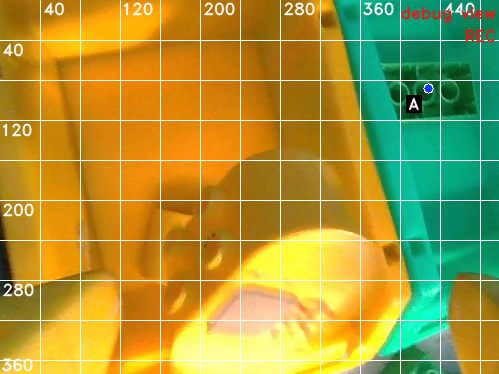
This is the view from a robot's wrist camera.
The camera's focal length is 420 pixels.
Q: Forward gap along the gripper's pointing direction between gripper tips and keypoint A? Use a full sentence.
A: Counting only the direction the gripper points, keypoint A is ahead of the jaw tips by 151 mm.
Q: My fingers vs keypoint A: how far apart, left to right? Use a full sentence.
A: To be in line with keypoint A, the fingertips should slide 79 mm to the right.
